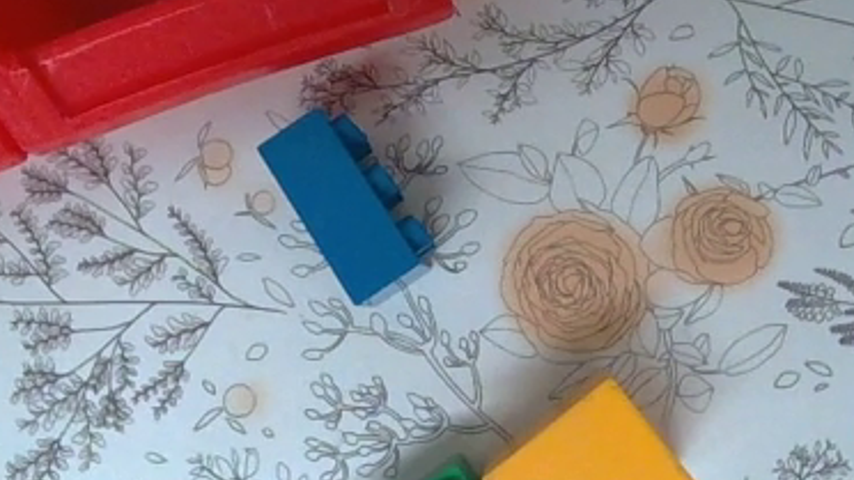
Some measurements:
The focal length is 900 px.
Which horizontal direction in the frame leads the blue lego near 343,191 to the yellow brick near 598,478?
[A] right
[B] left
=> A
with the blue lego near 343,191 as reference, is the yellow brick near 598,478 up or down in the image
[A] up
[B] down
=> B
